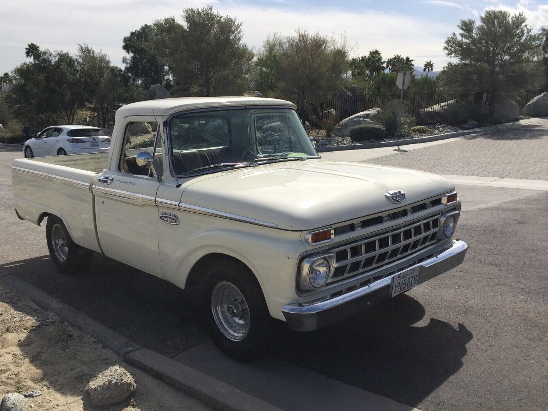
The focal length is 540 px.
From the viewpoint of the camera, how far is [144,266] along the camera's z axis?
4.91 m

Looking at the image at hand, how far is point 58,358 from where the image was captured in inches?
171

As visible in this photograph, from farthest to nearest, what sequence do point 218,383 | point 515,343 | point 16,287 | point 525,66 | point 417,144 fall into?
point 525,66 → point 417,144 → point 16,287 → point 515,343 → point 218,383

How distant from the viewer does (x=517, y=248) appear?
276 inches

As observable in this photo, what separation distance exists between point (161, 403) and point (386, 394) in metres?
1.54

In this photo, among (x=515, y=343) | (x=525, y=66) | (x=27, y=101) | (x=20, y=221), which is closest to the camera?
(x=515, y=343)

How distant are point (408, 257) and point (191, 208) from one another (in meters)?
1.77

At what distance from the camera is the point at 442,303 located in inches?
208

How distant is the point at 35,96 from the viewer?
114 feet

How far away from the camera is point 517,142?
21.1 meters

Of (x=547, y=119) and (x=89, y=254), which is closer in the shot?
(x=89, y=254)

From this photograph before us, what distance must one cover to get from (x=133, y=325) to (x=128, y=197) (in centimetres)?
120

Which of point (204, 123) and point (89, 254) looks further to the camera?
point (89, 254)

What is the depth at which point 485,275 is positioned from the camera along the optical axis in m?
6.03

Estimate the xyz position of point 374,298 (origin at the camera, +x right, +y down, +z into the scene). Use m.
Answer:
(0.72, 0.66, 3.87)

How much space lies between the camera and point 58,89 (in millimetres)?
35387

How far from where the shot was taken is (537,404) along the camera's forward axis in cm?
355

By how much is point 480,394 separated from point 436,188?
172 cm

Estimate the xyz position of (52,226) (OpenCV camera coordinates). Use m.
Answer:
(-2.66, 0.25, 6.48)

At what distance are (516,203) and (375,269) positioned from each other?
6998 mm

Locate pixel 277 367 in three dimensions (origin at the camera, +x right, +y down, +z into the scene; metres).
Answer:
(0.03, 1.25, 4.16)

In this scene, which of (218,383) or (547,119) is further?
(547,119)

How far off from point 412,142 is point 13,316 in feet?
61.6
